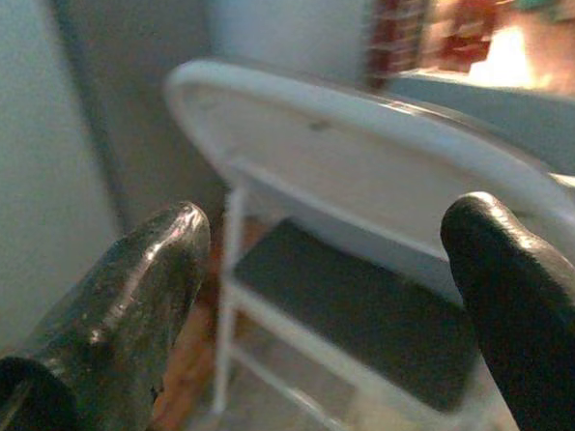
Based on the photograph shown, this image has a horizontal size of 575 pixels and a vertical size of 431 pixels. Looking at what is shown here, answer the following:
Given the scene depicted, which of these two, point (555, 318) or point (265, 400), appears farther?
point (265, 400)

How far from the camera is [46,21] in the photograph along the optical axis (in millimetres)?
381

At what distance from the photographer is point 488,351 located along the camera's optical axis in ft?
0.263

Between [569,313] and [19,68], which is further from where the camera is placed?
[19,68]

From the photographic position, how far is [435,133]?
9.65 inches

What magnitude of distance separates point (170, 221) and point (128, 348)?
3.0 cm

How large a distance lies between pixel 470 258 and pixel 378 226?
1.125ft

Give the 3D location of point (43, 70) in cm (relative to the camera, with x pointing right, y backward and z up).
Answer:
(-25.4, -40.2, 15.2)

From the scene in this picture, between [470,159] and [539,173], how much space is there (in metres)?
0.038

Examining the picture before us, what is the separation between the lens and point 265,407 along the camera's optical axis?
873 mm

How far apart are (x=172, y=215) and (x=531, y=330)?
75mm

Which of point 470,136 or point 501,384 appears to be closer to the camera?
point 501,384

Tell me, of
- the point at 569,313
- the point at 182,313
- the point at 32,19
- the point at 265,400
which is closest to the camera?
the point at 569,313

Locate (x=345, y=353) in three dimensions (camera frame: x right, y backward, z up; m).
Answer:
(0.074, -0.501, -0.177)

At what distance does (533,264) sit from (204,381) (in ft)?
2.903

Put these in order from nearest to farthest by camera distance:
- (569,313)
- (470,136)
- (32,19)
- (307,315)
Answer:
1. (569,313)
2. (470,136)
3. (32,19)
4. (307,315)

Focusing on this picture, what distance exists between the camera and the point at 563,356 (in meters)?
0.061

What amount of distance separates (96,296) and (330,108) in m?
0.243

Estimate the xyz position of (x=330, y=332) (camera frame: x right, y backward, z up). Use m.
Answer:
(0.058, -0.523, -0.157)

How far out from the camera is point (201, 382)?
84.2 centimetres

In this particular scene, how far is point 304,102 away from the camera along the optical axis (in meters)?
0.290

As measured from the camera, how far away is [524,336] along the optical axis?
69 mm

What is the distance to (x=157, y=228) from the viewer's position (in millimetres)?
81
